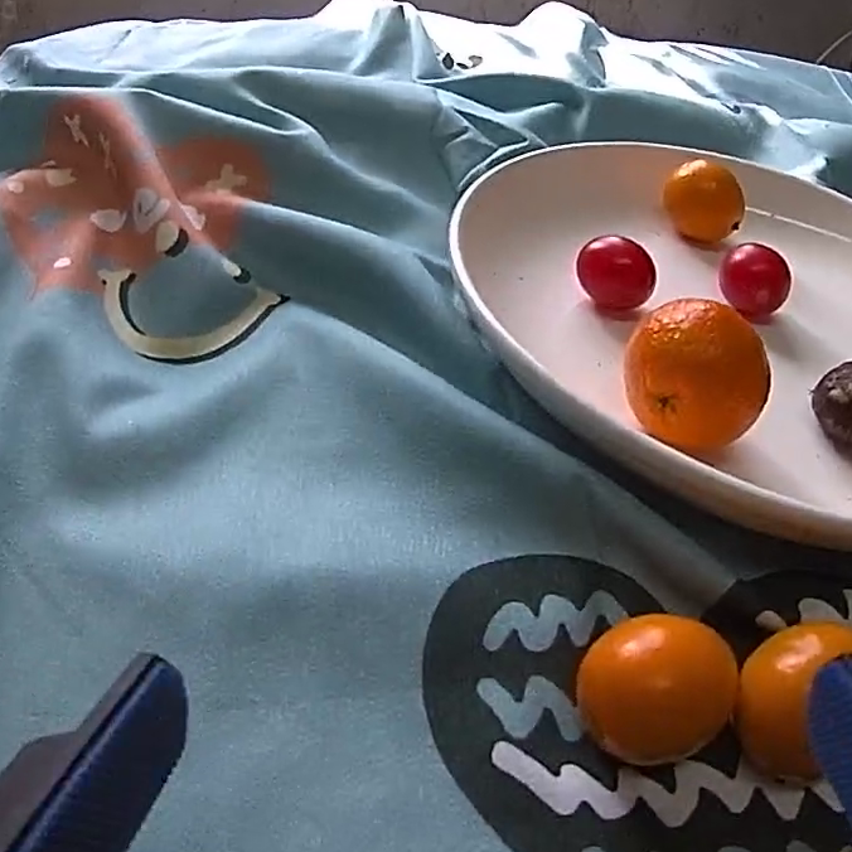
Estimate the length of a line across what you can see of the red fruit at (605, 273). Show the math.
Physical span ≈ 3.0 cm
Opposite edges: (576, 273), (656, 273)
Span in the image = 656 − 576 = 80 px
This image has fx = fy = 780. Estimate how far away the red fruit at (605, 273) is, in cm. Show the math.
Depth = focal length × physical span ÷ span in the image = 780 × 3.0 ÷ 80 = 29.2 cm
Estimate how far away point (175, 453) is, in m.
0.22
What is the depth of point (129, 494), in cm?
20.1
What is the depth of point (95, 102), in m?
0.29
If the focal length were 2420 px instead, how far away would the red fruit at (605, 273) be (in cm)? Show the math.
Depth = focal length × physical span ÷ span in the image = 2420 × 3.0 ÷ 80 = 90.8 cm
